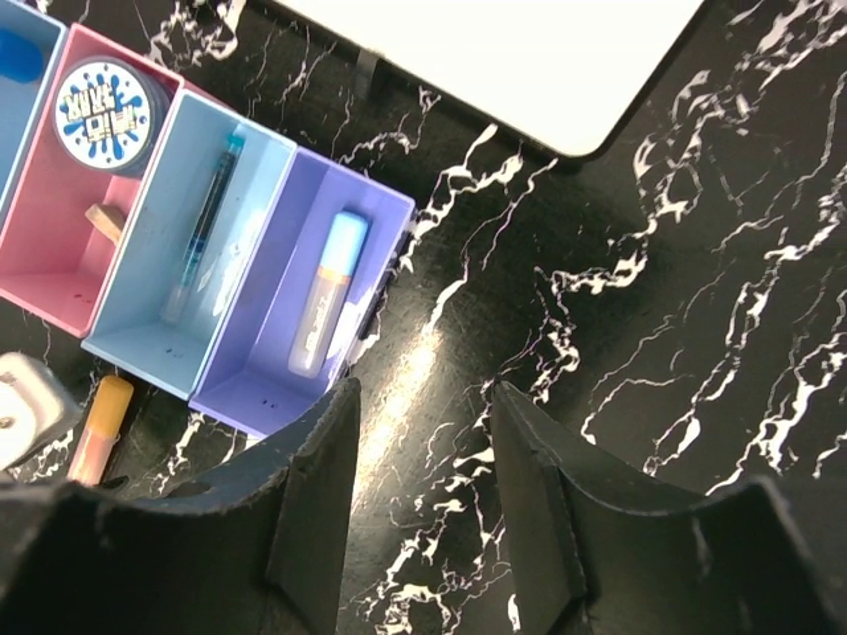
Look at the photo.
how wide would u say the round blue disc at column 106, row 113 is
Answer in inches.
2.5 inches
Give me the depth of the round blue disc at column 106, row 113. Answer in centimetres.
29.5 centimetres
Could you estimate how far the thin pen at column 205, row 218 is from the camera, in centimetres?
36.3 centimetres
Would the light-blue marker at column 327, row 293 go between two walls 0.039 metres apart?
Yes
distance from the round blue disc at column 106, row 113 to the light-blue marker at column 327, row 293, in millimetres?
165 millimetres
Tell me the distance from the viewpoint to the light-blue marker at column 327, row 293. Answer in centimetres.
35.3 centimetres
